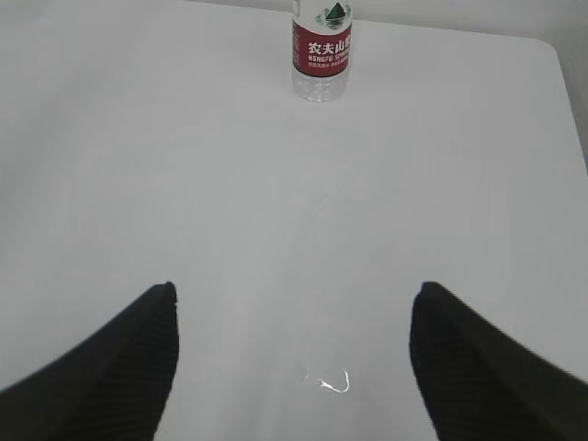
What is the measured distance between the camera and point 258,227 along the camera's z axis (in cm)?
40.9

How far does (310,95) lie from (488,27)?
0.282 metres

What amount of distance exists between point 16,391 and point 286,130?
0.427 meters

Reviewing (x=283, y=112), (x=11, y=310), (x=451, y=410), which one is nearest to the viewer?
(x=451, y=410)

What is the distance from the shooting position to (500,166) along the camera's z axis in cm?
45.3

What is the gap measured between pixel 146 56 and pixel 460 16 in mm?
413

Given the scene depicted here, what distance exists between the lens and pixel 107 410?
7.9 cm

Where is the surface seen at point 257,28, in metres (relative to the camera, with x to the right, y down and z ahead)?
(-0.051, -0.235, 0.605)

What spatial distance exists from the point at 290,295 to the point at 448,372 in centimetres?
27.8

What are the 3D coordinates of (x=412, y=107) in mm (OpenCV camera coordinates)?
(130, -109, 508)

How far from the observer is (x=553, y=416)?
0.219ft

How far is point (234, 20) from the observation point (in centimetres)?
61.5

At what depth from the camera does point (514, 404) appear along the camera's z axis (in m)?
0.073

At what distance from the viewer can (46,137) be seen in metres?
0.480

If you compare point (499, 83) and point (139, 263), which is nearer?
point (139, 263)

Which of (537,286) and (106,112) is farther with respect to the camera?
(106,112)

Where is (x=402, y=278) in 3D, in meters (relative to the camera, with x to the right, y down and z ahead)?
(0.089, 0.063, 0.378)

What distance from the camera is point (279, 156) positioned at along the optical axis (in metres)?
0.463

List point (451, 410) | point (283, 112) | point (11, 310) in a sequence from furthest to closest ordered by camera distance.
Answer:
point (283, 112) > point (11, 310) > point (451, 410)

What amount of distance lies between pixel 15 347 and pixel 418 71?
49.4 cm

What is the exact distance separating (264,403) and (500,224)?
0.257 metres

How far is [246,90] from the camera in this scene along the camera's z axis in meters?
0.527

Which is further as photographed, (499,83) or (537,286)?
(499,83)
